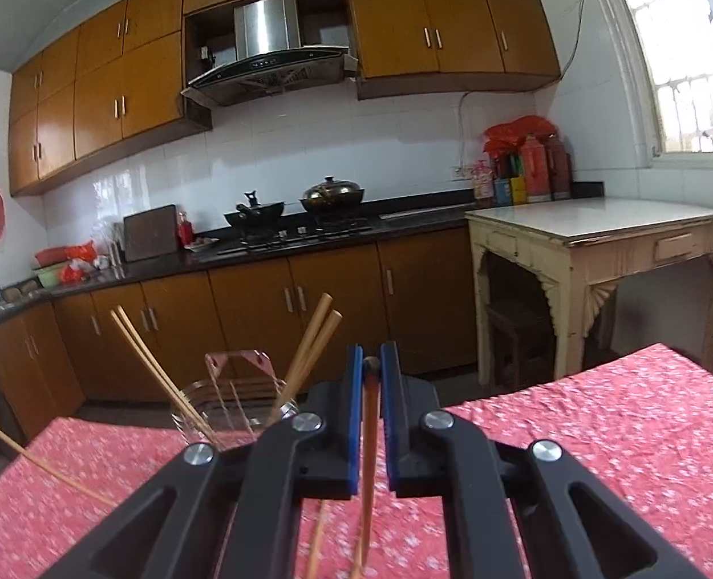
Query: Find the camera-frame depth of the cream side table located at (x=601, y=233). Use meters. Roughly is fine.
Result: Roughly 0.6 m.
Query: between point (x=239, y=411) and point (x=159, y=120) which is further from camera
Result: I think point (x=159, y=120).
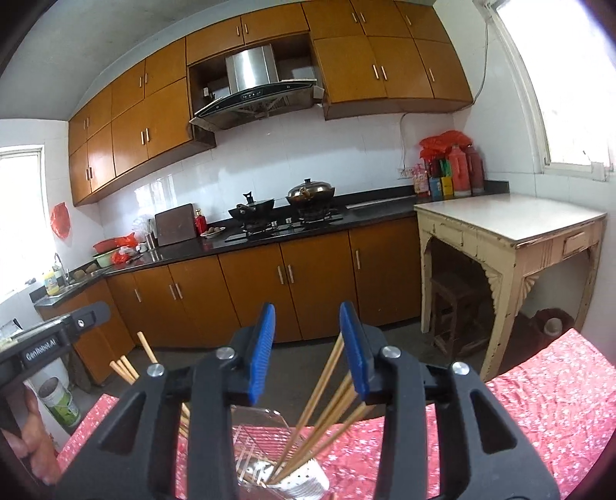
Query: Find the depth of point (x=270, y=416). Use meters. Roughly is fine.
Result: Roughly 0.2 m.
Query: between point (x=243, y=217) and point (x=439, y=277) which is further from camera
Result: I think point (x=243, y=217).
